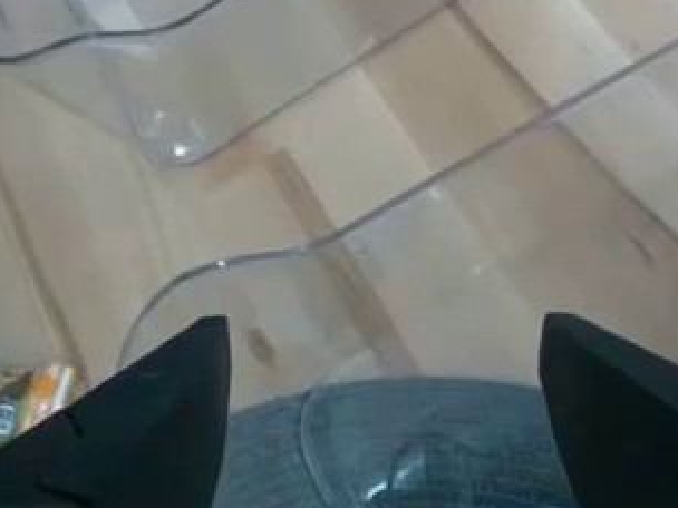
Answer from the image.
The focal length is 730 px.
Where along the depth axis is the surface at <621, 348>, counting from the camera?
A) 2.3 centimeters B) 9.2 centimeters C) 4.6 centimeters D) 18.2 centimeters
B
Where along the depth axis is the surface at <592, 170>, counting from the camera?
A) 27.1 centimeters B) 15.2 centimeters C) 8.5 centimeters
A
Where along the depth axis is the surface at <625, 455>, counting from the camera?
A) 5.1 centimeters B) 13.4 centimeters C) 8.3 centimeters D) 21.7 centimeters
C
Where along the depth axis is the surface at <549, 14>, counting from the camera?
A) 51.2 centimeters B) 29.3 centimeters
B
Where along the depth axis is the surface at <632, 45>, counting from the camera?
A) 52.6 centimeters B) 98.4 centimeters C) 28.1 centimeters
C
